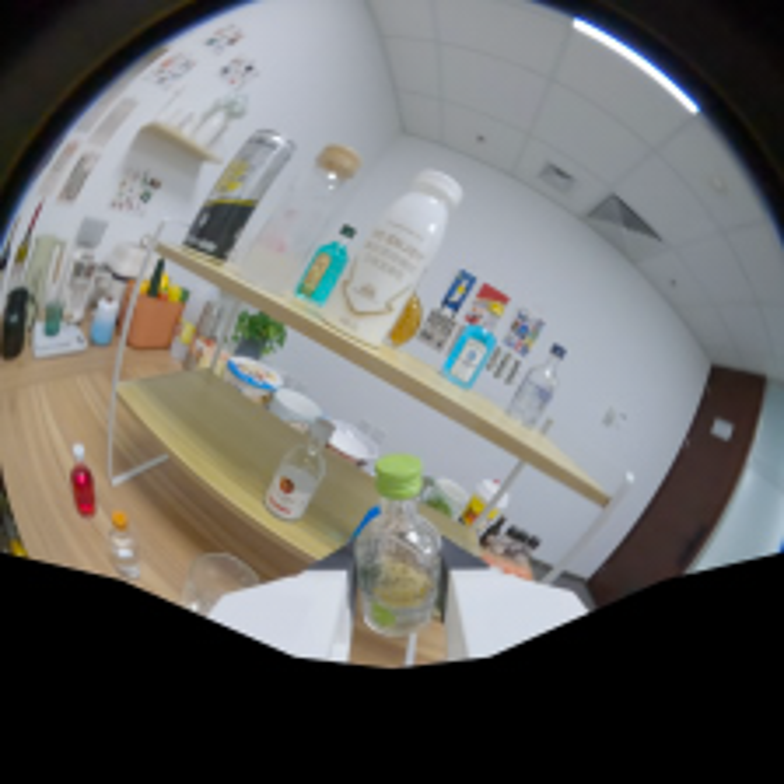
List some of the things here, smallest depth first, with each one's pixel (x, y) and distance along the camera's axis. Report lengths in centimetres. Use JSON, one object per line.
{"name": "white plastic bottle", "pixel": [386, 271], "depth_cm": 19.7}
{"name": "clear drinking glass", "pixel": [215, 575], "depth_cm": 19.9}
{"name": "clear bottle with cork", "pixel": [274, 260], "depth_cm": 21.3}
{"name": "clear glass liquor bottle", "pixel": [299, 474], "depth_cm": 23.2}
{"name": "blue liquid bottle", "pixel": [474, 344], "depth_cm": 29.6}
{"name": "clear glass liquor bottle", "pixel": [533, 393], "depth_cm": 29.7}
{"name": "teal liquid bottle", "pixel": [327, 264], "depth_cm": 31.2}
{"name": "green potted plant", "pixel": [260, 334], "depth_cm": 138.6}

